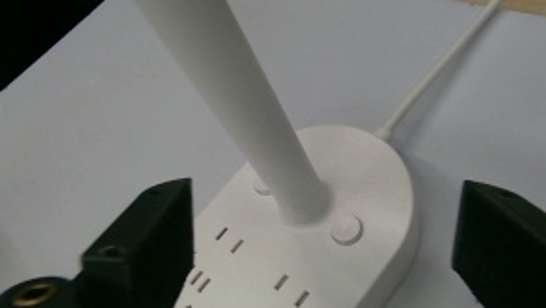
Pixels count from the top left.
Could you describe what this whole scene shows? A white base with rounded corners sits on a pale surface, with a thick white stem rising from it and a white cable running off behind. The base has round buttons near the stem and pairs of narrow slots like those of a power strip. Dark gripper fingers reach in from the left and right edges.
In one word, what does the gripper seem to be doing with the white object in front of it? Approaching
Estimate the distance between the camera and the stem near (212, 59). The stem near (212, 59) sits about 12.4cm away.
